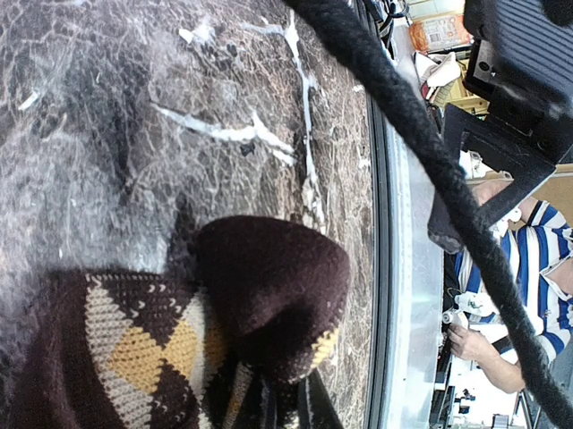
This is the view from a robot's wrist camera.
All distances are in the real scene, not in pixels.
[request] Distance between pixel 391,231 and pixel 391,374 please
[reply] 13.7 cm
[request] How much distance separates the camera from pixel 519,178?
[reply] 11.6 cm
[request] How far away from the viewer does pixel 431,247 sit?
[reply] 45.0 cm
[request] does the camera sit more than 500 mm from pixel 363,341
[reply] No
